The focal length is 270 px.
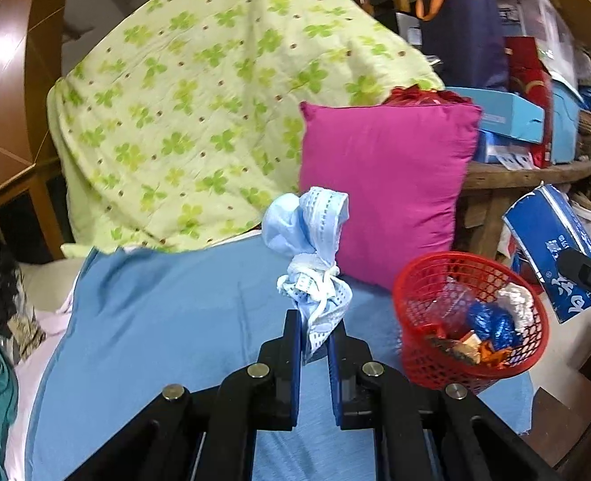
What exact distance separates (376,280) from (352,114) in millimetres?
335

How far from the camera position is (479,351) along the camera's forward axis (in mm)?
258

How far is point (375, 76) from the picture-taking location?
58.0cm

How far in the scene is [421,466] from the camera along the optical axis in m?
0.039

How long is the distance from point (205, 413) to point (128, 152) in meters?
1.105

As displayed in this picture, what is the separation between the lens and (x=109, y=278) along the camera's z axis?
62.8 cm

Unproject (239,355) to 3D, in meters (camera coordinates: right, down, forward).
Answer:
(-0.097, 0.194, 0.427)

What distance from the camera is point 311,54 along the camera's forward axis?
66.1cm

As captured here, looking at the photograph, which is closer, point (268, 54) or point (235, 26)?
point (268, 54)

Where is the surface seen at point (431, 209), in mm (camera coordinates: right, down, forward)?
(218, -51, 399)

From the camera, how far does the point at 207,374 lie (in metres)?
0.397

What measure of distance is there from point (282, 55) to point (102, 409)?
100.0 cm

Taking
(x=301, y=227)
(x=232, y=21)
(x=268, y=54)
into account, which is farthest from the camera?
(x=232, y=21)

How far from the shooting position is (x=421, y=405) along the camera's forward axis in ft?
0.207

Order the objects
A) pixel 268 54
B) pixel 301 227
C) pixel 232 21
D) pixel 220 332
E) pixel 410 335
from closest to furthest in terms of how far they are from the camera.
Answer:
pixel 301 227, pixel 410 335, pixel 220 332, pixel 268 54, pixel 232 21

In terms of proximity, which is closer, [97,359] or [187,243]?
[97,359]

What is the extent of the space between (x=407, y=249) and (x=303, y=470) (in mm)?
375

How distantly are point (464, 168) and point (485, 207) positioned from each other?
26.8 centimetres

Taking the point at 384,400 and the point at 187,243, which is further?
the point at 187,243

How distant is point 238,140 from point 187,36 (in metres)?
0.520

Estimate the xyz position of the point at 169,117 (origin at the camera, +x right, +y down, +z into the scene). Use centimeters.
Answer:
(-49.9, -47.9, 91.2)

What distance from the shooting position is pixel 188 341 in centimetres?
47.3

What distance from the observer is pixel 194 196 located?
0.962 m
